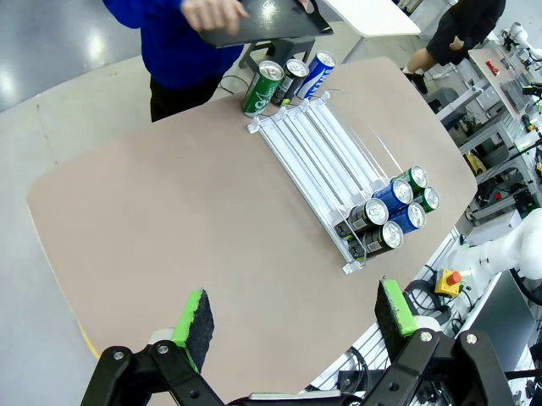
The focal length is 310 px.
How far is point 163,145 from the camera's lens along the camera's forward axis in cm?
56.8

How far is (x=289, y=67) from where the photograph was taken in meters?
0.604

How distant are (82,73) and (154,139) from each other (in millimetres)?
1448

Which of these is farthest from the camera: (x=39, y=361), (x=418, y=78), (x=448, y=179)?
(x=418, y=78)

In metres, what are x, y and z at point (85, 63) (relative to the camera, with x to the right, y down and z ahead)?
(-1.145, -0.890, 1.501)

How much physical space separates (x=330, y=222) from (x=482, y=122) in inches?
136.66

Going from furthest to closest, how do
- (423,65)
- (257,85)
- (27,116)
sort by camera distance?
(423,65) → (27,116) → (257,85)

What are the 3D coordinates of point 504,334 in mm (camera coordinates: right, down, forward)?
(763, 417, 728)

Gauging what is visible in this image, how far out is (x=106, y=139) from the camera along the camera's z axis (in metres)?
1.415

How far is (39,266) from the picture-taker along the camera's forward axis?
109.0 cm

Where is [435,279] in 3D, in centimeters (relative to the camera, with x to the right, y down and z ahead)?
(54.7, 24.1, 89.6)

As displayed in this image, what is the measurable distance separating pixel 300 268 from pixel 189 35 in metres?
0.569

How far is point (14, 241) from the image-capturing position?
3.518 ft

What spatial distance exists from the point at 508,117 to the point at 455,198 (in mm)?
1667

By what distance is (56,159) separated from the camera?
4.200ft

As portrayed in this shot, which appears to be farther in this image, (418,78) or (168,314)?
(418,78)

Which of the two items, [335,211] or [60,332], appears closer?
[335,211]

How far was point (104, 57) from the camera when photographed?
1564 mm

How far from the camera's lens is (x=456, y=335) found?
0.841 m

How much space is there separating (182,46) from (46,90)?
135.0 centimetres

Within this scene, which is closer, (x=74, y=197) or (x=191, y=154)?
(x=74, y=197)

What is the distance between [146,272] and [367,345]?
59.6cm

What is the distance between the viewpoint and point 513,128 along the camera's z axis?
5.682ft
